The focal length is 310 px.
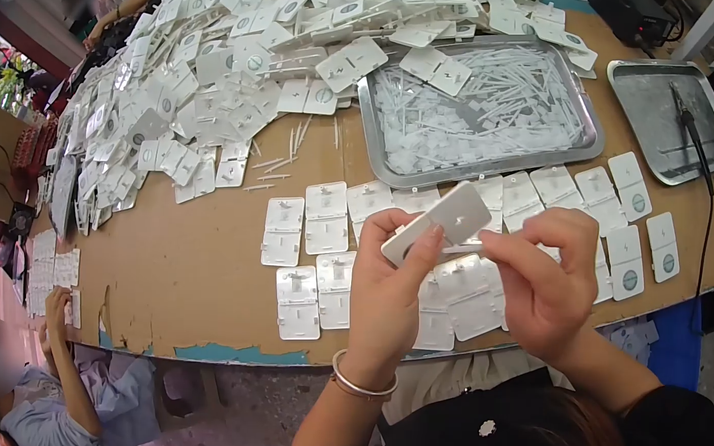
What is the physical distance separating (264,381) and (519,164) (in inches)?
49.90

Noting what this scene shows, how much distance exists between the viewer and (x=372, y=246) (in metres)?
0.24

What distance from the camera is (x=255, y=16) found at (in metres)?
0.42

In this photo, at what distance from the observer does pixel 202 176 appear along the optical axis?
44.2cm

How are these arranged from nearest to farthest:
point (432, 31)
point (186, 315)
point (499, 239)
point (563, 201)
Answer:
1. point (499, 239)
2. point (563, 201)
3. point (432, 31)
4. point (186, 315)

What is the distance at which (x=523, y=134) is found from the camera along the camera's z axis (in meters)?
0.34

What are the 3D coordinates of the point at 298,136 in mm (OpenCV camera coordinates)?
(-84, -120, 419)

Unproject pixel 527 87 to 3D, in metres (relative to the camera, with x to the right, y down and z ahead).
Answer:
(0.222, -0.191, 0.350)

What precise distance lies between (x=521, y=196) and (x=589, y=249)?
193 millimetres

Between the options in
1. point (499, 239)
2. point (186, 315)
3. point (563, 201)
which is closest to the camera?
point (499, 239)

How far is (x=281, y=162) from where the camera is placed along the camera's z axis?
16.37 inches

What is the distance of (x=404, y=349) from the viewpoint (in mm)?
225

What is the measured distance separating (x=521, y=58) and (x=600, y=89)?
13.7 centimetres

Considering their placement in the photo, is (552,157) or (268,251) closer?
(552,157)

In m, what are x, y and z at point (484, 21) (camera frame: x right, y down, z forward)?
(0.174, -0.309, 0.368)

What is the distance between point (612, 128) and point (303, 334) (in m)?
0.50

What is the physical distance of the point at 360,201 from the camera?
36.9 centimetres

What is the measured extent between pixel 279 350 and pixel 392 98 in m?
0.35

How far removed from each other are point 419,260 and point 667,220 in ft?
1.16

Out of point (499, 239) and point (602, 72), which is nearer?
point (499, 239)

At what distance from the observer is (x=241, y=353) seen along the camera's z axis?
0.37m

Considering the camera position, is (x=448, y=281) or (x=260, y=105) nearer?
(x=448, y=281)

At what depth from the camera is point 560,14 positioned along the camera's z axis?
14.61 inches
